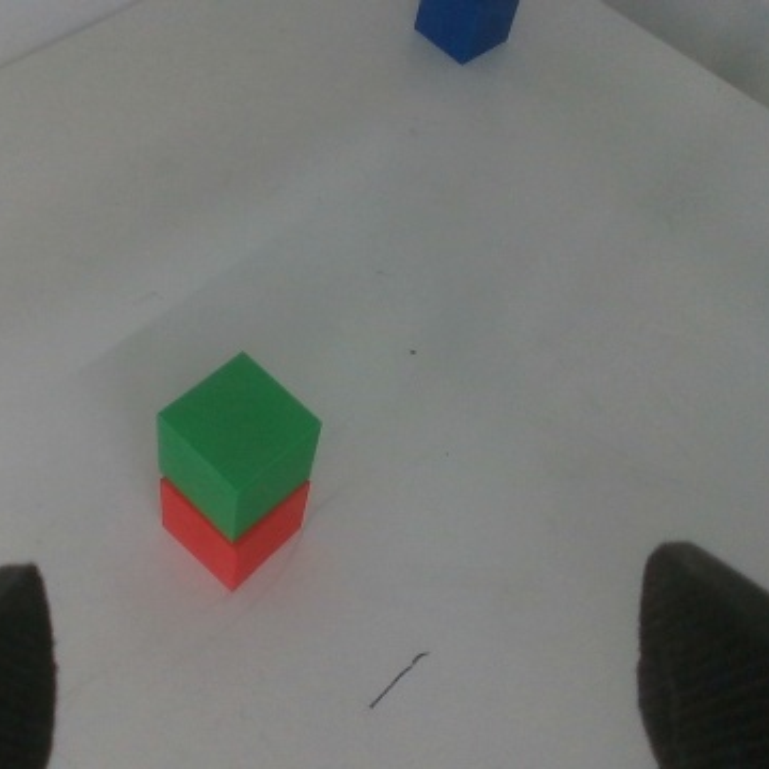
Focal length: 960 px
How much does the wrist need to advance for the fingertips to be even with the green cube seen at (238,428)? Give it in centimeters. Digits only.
26.4

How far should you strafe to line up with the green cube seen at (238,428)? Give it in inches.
left: 1.5

